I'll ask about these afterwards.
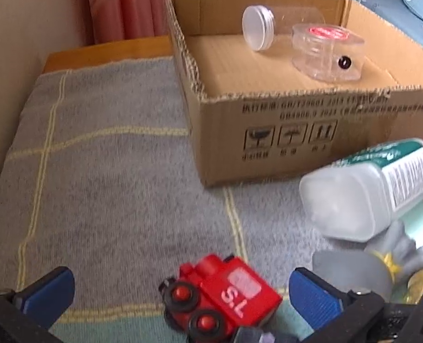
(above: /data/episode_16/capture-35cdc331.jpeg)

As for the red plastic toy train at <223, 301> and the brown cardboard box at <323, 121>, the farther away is the brown cardboard box.
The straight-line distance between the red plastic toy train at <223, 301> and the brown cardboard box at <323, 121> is 14 cm.
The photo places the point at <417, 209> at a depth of 21 cm.
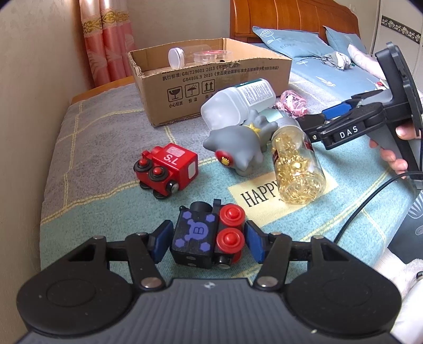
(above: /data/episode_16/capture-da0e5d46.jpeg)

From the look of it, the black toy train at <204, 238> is 12 cm from the camera.
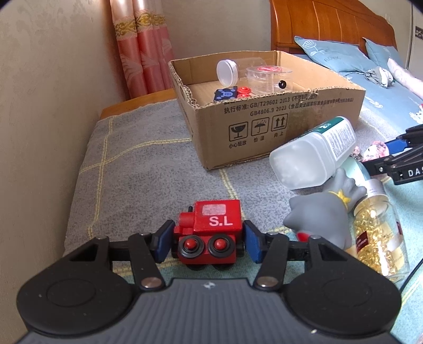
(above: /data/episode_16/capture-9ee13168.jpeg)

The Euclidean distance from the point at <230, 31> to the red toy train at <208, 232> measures 139 cm.
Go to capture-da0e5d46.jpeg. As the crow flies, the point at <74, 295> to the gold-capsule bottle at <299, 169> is 18 cm.
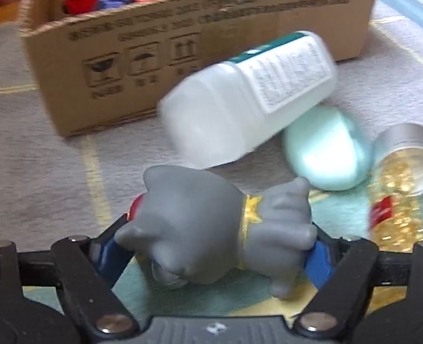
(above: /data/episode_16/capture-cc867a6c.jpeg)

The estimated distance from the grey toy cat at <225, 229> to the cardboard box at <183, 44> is 12 cm.
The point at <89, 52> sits 17 cm from the camera.
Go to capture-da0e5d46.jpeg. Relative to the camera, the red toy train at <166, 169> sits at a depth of 18 cm.
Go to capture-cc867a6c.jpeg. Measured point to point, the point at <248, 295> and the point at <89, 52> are 14 cm apart.
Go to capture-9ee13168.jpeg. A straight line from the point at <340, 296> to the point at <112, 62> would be 72 cm long.
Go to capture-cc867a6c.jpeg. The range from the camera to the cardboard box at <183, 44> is 19 cm.
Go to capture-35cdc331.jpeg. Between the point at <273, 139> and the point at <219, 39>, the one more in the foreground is the point at <273, 139>.
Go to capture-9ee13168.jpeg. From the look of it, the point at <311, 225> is 12 cm from the camera.
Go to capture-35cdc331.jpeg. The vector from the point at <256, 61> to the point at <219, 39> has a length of 7 cm.
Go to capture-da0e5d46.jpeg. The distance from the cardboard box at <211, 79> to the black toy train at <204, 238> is 21 cm.
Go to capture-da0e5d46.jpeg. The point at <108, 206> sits 18 cm from the camera.
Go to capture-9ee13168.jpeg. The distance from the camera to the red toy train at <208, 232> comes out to 13 cm.
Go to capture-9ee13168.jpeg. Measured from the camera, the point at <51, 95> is 19 cm away.
